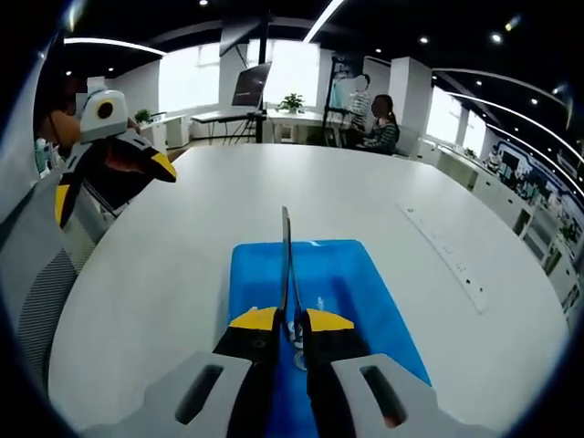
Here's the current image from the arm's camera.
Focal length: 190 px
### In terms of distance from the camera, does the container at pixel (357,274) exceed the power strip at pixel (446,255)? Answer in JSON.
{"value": false}

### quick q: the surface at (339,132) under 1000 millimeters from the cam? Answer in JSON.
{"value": false}

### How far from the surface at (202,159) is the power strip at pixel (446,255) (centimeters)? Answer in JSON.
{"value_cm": 65.1}

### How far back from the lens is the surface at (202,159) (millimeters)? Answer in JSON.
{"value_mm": 520}

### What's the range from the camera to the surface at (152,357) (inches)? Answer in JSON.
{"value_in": 4.1}

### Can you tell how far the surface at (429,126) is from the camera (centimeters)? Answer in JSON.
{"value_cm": 344.6}

